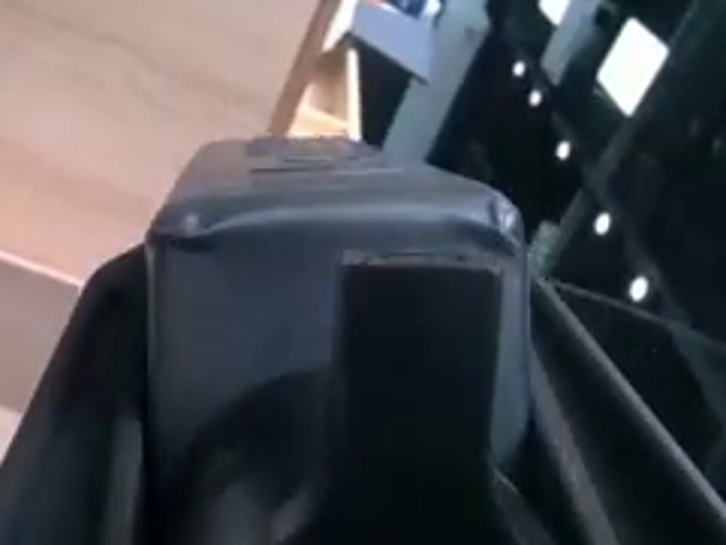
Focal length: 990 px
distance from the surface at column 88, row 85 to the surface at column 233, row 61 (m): 0.116
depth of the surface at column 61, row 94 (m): 0.766
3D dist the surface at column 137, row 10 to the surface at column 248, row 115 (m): 0.117
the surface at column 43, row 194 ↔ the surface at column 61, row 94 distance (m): 0.086
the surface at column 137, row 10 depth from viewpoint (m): 0.747
